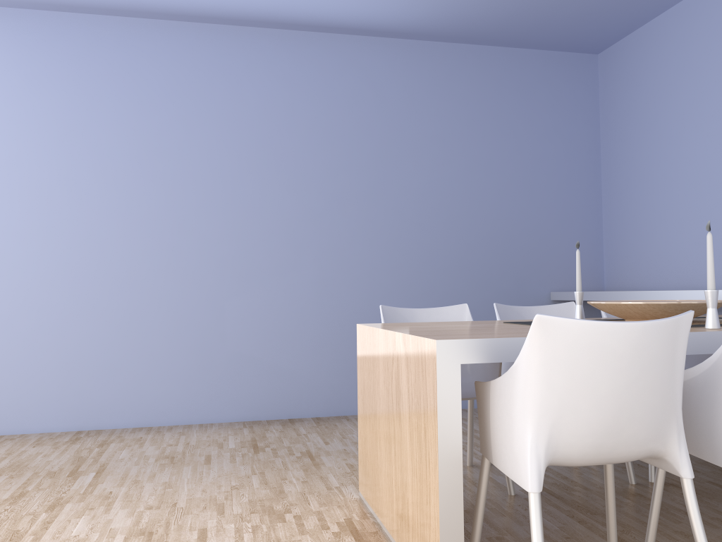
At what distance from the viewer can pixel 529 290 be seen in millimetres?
4698

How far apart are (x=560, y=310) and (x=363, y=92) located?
2.22m

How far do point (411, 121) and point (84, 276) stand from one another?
2478 millimetres

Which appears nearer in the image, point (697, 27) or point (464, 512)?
point (464, 512)

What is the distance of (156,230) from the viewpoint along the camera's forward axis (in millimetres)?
4129

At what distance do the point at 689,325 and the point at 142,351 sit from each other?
339cm

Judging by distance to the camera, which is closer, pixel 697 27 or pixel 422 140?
pixel 697 27

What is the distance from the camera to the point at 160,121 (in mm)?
4160

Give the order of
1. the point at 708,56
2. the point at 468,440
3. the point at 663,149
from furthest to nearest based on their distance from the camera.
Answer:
the point at 663,149 → the point at 708,56 → the point at 468,440

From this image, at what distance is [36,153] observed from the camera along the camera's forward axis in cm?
398

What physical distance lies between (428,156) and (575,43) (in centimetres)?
142

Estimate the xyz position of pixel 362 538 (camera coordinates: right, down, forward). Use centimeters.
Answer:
(0, 92, 217)

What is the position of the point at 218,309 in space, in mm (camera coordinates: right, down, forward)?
(-958, 258, 4193)

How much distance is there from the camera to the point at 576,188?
15.8 feet

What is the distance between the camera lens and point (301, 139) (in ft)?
14.3

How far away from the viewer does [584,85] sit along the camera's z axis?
192 inches

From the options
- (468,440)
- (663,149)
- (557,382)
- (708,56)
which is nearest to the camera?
(557,382)

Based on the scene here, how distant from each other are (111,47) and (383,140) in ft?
6.29

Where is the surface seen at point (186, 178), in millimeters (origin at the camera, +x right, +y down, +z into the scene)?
(-1168, -616, 4184)

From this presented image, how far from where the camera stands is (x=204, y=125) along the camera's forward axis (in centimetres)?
422

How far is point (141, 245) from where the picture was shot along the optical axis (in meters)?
4.10

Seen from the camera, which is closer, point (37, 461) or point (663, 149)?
point (37, 461)

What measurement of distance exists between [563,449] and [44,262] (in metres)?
3.53
